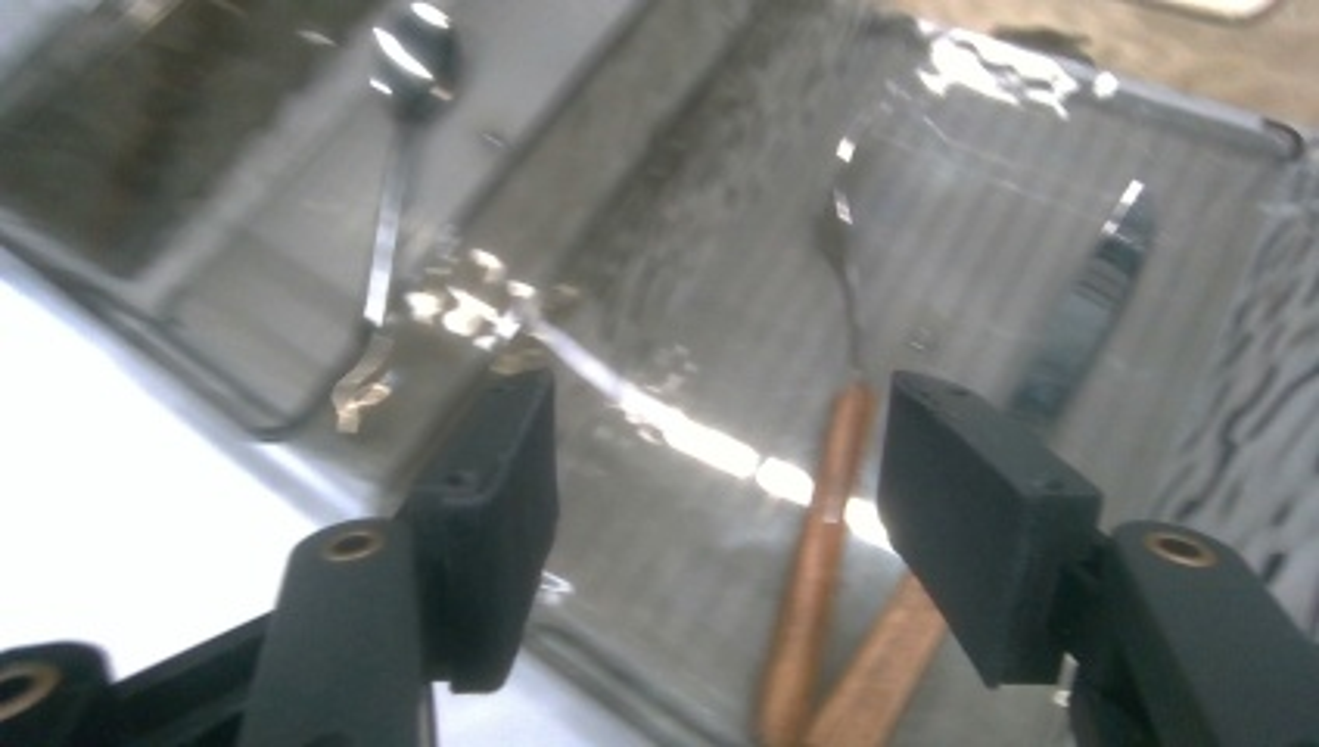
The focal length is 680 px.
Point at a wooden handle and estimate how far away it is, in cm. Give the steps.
Position in the image: (863, 708)
Edges: (857, 658), (911, 689)
Size in pixels = sqrt((911 - 857)^2 + (689 - 658)^2) = 62 px
Actual size ≈ 1.6 cm
Depth = focal length * actual size / size in pixels = 680 * 1.6 / 62 = 17.5 cm
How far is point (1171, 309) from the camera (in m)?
0.209
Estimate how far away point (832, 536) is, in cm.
19.3
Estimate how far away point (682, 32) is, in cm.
19.4
